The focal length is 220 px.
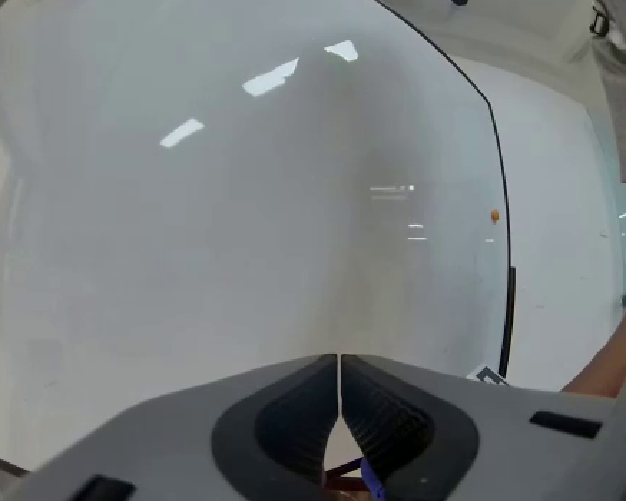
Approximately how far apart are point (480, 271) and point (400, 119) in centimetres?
34.4

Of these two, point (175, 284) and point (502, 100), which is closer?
point (175, 284)

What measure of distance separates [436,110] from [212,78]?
0.396 metres

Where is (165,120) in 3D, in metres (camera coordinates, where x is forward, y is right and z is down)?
(0.166, -0.140, -0.117)

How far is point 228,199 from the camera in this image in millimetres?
189

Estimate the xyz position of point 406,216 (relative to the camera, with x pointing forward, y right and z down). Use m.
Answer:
(0.279, 0.129, -0.047)

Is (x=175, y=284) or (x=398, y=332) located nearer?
(x=175, y=284)

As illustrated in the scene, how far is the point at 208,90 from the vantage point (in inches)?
7.13

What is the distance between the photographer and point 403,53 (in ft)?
1.036

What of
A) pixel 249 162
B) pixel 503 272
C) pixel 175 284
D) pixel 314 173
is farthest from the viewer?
pixel 503 272

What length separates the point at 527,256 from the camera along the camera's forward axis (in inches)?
28.14

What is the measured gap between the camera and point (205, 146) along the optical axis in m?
0.182

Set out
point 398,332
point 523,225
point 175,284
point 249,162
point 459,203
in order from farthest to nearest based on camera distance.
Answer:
point 523,225 > point 459,203 > point 398,332 > point 249,162 > point 175,284

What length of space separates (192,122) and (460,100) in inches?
23.28

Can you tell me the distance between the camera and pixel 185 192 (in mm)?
174

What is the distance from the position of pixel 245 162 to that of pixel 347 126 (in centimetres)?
13.7

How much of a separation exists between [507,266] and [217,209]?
0.674 metres

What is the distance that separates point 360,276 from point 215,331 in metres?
0.158

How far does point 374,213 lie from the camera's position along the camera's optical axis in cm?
25.5

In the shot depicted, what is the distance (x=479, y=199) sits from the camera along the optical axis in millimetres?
385

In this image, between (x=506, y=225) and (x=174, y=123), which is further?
(x=506, y=225)

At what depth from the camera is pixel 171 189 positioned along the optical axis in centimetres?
16.9

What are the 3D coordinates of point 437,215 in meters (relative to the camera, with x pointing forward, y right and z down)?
(0.312, 0.201, -0.058)
